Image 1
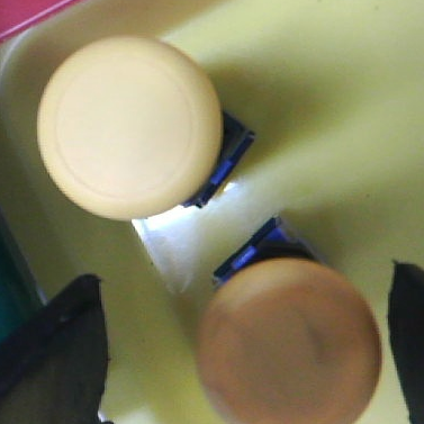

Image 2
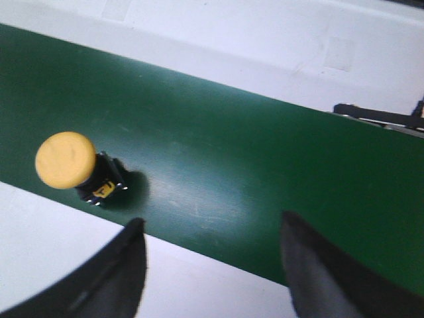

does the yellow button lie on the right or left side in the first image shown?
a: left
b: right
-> a
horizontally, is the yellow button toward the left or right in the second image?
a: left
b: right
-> a
